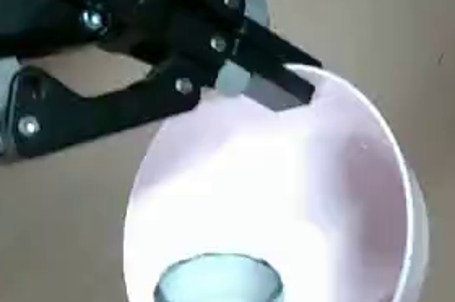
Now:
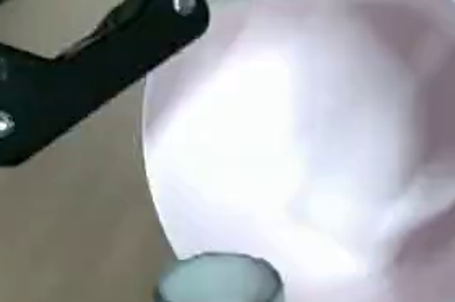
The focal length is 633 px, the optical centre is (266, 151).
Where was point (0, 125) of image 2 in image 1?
[30, 127]
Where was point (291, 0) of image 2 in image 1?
[271, 117]
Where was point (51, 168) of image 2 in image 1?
[41, 251]
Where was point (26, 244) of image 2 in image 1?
out of view
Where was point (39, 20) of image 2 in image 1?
hidden
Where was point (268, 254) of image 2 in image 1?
out of view
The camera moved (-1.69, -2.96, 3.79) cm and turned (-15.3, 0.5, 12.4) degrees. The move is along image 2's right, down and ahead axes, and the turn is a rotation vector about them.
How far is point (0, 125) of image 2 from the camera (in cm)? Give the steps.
In image 1: (30, 127)
Lens distortion: small
With the camera's turn undone = (30, 127) rotated by (15.3, -0.5, -12.4) degrees = (-3, 8)
Disparity in y = 8 - 125 = -117 px
Pixels from centre = 8 - 151 = -143 px
Depth = (focal length * move down - pixels from centre * move ahead) / disparity = (633 * (-2.96) - (-143) * 3.79) / (-117) = (-1873.68 - (-541.97)) / (-117) = -1331.71 / (-117) = 11.4 cm
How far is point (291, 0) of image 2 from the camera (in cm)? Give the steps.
In image 1: (271, 117)
Lens distortion: small
With the camera's turn undone = (271, 117) rotated by (15.3, -0.5, -12.4) degrees = (239, -58)
Disparity in y = -58 - 0 = -58 px
Pixels from centre = -58 - 151 = -209 px
Depth = (focal length * move down - pixels from centre * move ahead) / disparity = (633 * (-2.96) - (-209) * 3.79) / (-58) = (-1873.68 - (-792.11)) / (-58) = -1081.57 / (-58) = 18.6 cm
